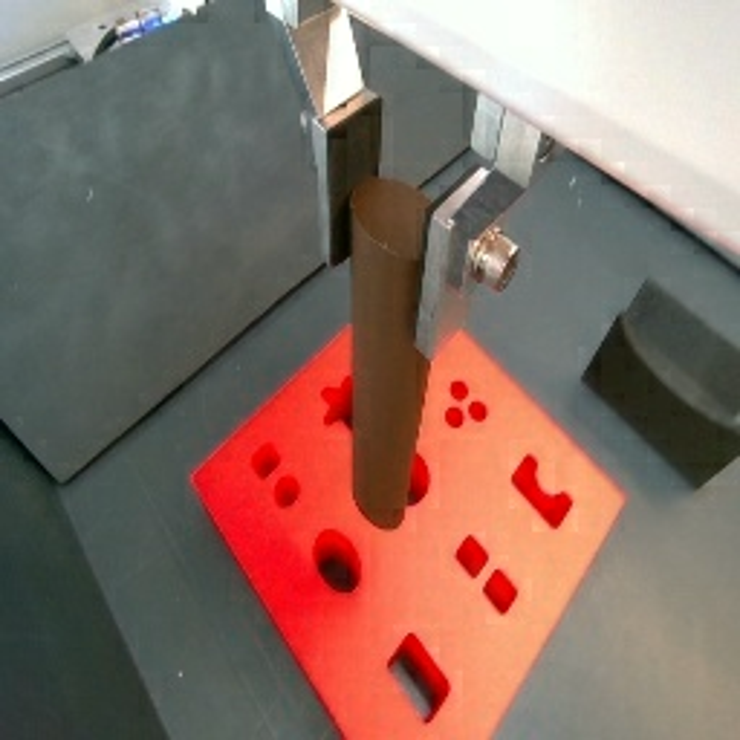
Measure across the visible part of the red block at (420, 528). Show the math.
Actual span ≈ 23.1 cm
Edge pixels: (292, 648), (544, 414)
Apparent span = sqrt((544 - 292)^2 + (648 - 414)^2) = 344 px
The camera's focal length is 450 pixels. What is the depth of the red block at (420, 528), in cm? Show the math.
Distance from the camera = focal length * actual span / apparent span = 450 * 23.1 / 344 = 30.2 cm
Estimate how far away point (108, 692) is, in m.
0.281
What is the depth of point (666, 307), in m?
0.448
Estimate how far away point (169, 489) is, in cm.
37.8
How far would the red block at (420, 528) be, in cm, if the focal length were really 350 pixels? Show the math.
Distance from the camera = focal length * actual span / apparent span = 350 * 23.1 / 344 = 23.5 cm
